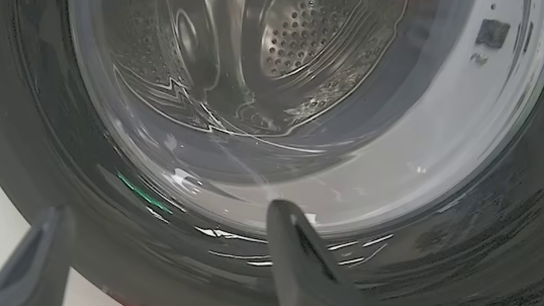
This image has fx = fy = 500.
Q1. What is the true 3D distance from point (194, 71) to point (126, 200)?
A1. Around 11.8 centimeters.

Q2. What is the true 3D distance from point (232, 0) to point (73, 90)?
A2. Around 14.0 centimeters.

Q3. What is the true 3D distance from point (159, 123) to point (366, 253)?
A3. Around 20.0 centimeters.

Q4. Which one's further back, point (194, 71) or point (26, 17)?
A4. Probably point (194, 71).

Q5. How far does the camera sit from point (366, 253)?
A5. Maybe 43.3 centimeters.

